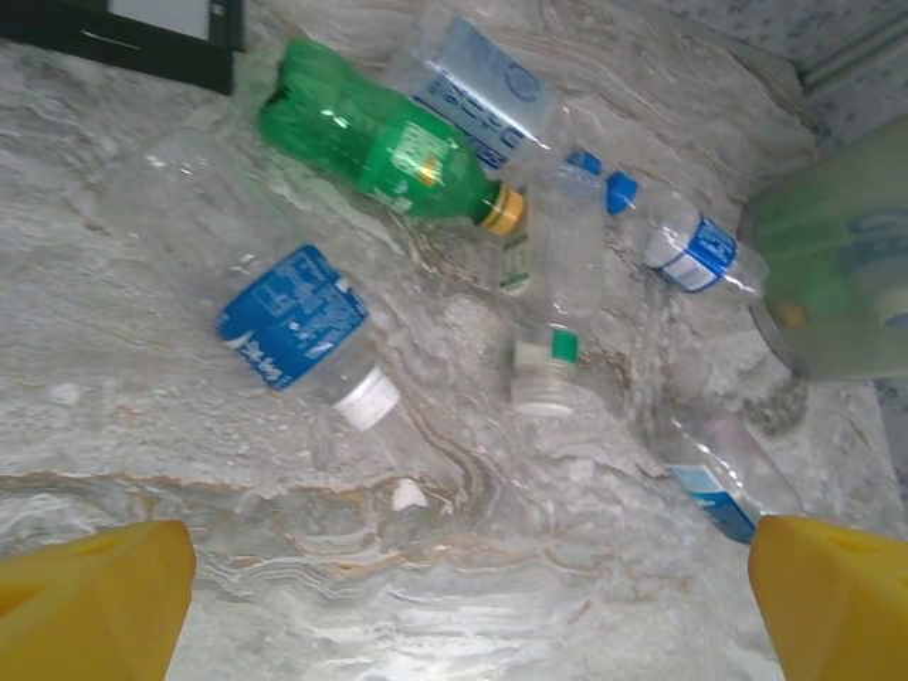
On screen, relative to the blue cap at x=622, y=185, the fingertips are lower.
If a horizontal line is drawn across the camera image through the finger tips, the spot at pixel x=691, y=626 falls below it.
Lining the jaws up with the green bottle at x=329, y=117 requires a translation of 7 cm to the left and 5 cm up.
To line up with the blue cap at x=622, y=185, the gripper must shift right.
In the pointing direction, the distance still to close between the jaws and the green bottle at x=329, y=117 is 24 cm.
